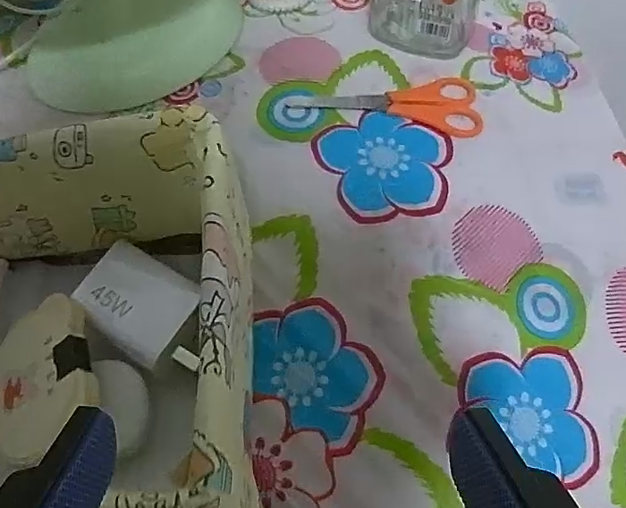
estimated depth of the surface at (82, 74): 0.36 m
camera range to the surface at (437, 147): 0.33 m
distant one of the surface at (223, 192), the surface at (401, 210): the surface at (401, 210)
the surface at (168, 182) depth (from camera): 0.24 m
